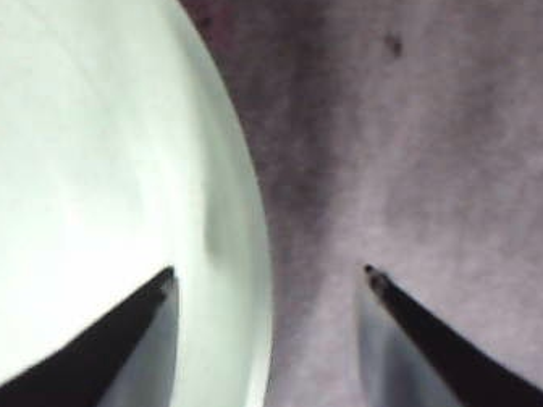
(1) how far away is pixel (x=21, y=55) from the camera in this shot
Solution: 0.152 meters
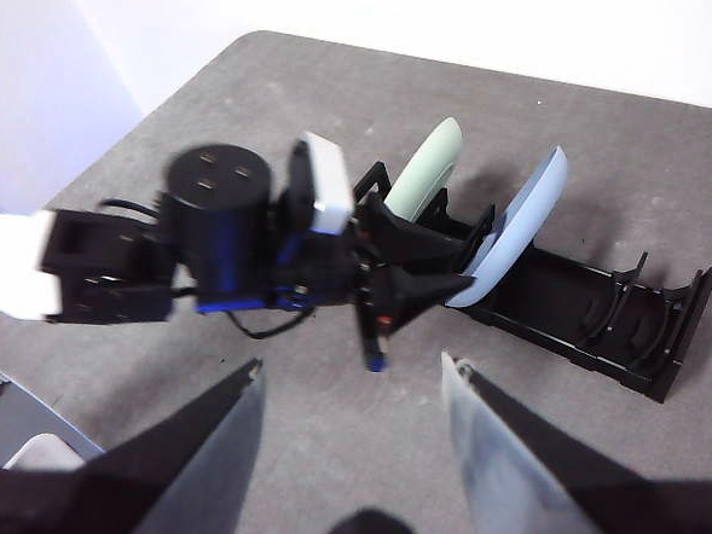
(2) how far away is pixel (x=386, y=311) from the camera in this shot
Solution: 0.385 meters
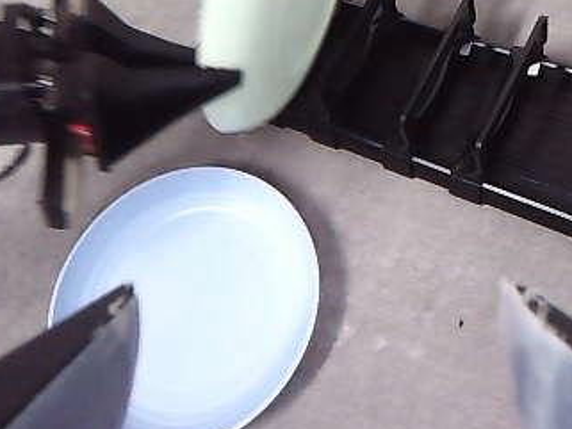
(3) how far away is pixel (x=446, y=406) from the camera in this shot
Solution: 0.505 meters
